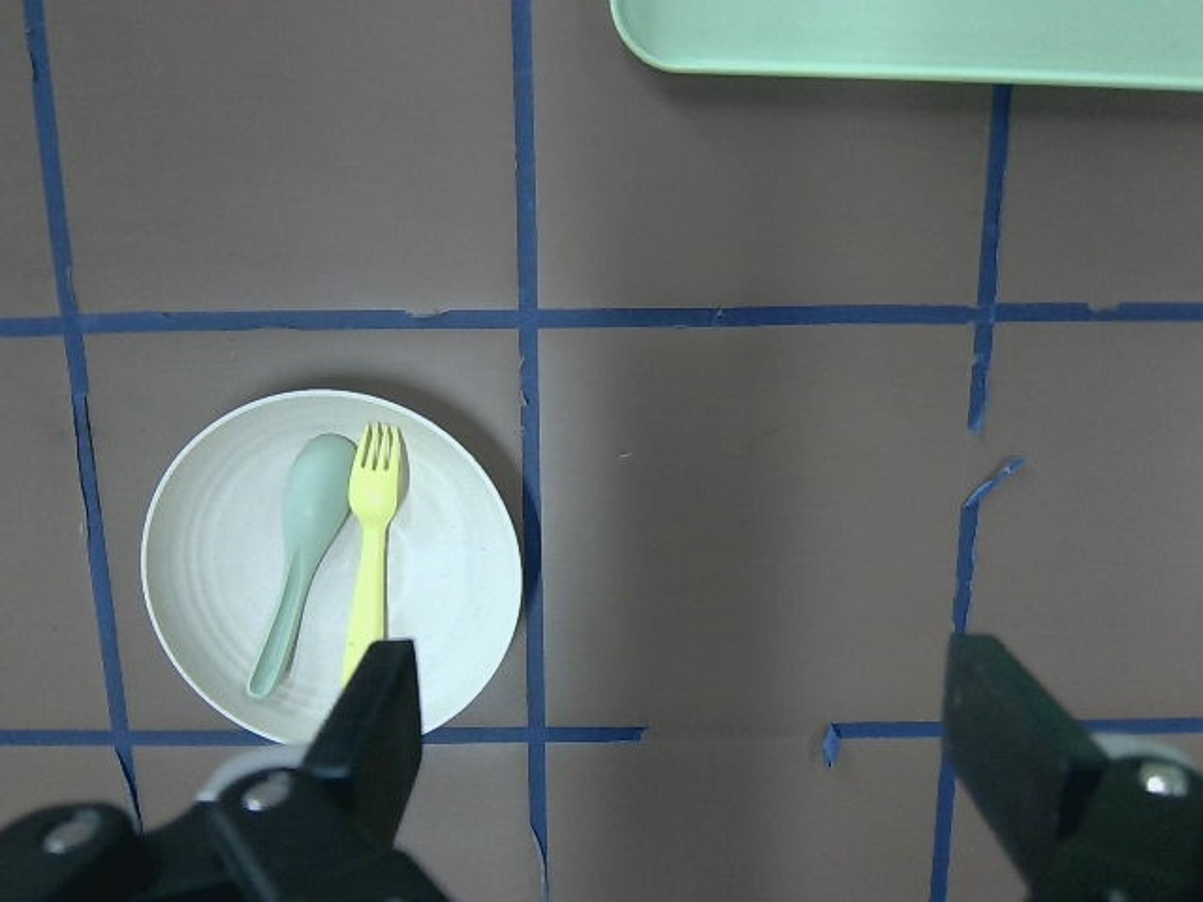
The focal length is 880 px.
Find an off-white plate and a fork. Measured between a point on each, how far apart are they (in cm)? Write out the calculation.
Off-white plate: pixel (211, 534), depth ≈ 47.6 cm
Fork: pixel (378, 483), depth ≈ 46.1 cm
Difference across the image ≈ 9.9 cm
Depth difference = 47.6 - 46.1 = 1.5 cm
Total distance = √(difference across the image² + depth difference²) = √(9.9² + 1.5²) = 10.0 cm
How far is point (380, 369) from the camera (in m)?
0.469
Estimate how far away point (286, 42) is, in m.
0.434
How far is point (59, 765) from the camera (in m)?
0.511
